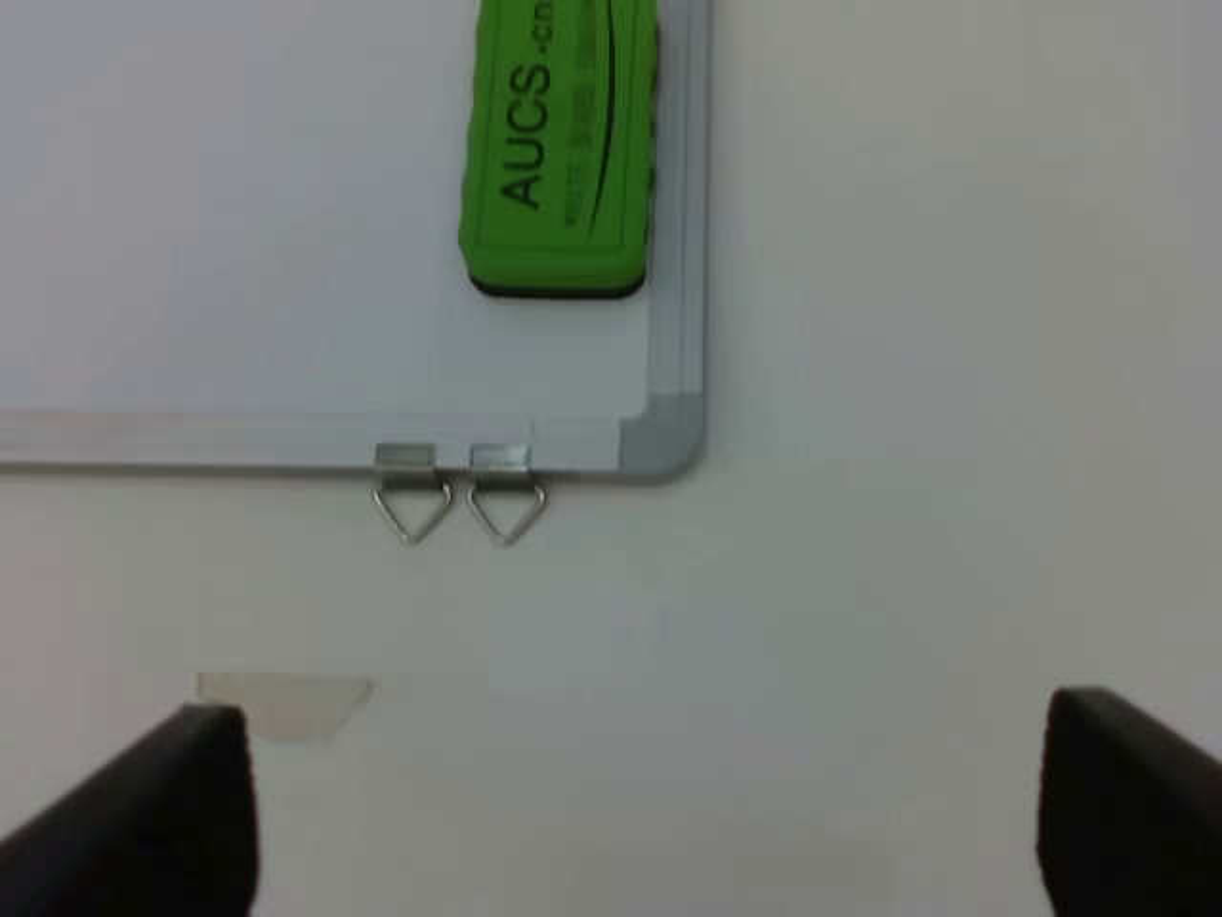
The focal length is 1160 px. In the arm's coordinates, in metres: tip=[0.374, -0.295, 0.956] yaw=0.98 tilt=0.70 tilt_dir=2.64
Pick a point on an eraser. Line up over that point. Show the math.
Eraser: pixel (558, 144)
Spot straight below the gripper: (655, 796)
Gap right in the picture ≈ -0.028 m
Gap up in the picture ≈ 0.199 m
Picture right, in the arm's axes = (cos(yaw), sin(yaw)) = (cos(0.98), sin(0.98)) = (0.557, 0.830)
Picture up, in the arm's axes = (-sin(yaw), cos(yaw)) = (-0.830, 0.557)
Move = gap right × picture right + gap up × picture up = -0.028 × (0.557, 0.830) + 0.199 × (-0.830, 0.557) = (-0.181, 0.088) m
New position = tip + move = (0.374, -0.295) + (-0.181, 0.088) = (0.193, -0.207) m
Length of the move = √((-0.181)² + 0.088²) = 0.201 m
Already lined up (within 0.02 m)? 0.201 ≥ 0.02, so no
